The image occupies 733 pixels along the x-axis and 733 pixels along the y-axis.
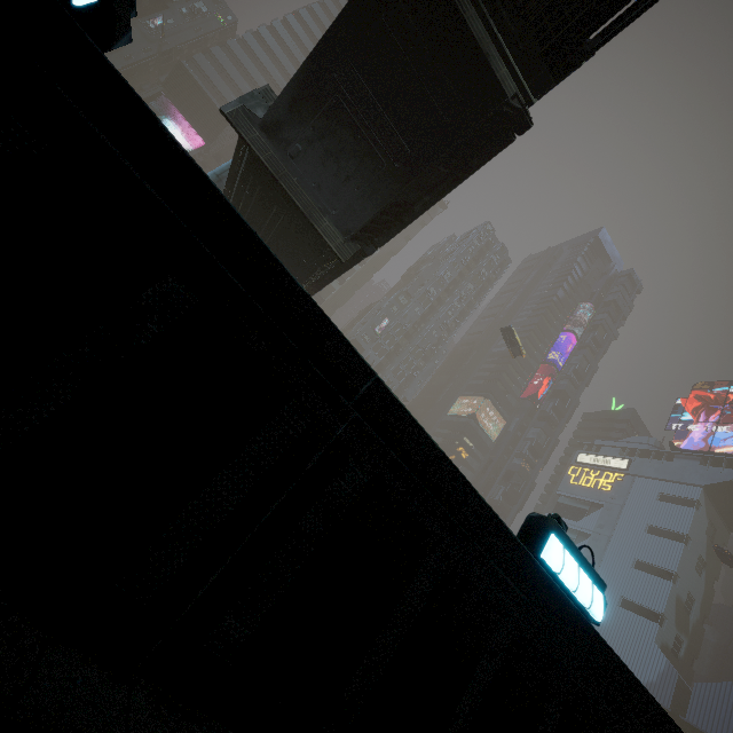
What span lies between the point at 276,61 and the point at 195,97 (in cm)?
1473

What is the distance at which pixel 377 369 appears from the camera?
68938mm

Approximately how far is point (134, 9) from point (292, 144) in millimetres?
10079

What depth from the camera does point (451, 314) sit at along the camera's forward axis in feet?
253

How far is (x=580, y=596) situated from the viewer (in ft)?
11.1

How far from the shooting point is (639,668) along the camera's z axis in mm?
45375

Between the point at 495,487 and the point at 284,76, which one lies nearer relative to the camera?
the point at 284,76

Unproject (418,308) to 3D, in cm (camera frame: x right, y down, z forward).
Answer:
(1037, -1151, 7294)

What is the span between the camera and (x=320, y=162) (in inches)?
439

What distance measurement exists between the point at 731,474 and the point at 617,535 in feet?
60.1

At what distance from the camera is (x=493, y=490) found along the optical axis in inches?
2945

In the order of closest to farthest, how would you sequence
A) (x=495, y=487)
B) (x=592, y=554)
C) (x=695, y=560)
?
(x=592, y=554)
(x=695, y=560)
(x=495, y=487)

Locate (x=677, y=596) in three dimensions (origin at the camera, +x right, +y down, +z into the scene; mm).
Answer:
(42316, 31250, 49875)

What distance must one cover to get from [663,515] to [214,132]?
88074 millimetres

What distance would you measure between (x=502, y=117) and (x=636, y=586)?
66.4m

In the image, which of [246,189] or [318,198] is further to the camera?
[246,189]

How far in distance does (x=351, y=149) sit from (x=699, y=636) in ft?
253

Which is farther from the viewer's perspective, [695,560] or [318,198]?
[695,560]

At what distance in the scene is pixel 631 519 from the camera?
5897 centimetres

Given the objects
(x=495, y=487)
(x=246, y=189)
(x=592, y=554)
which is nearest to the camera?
(x=592, y=554)

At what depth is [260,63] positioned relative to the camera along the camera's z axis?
5494 centimetres

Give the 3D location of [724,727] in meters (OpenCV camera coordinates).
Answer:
(36.99, 37.34, 37.88)

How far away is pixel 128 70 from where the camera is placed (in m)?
51.2
